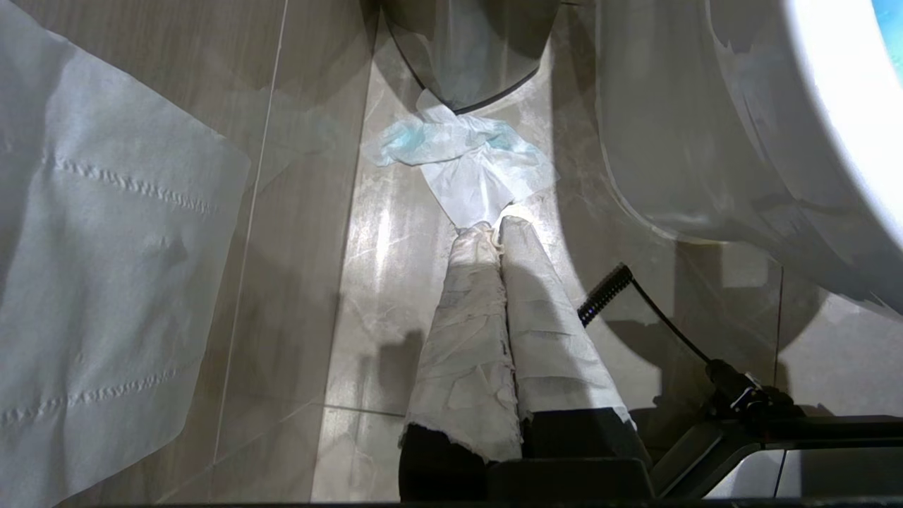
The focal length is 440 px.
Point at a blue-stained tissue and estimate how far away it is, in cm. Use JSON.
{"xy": [458, 151], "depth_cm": 63.3}
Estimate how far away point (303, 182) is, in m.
0.47
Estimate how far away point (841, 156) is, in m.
0.21
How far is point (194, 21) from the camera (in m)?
0.27
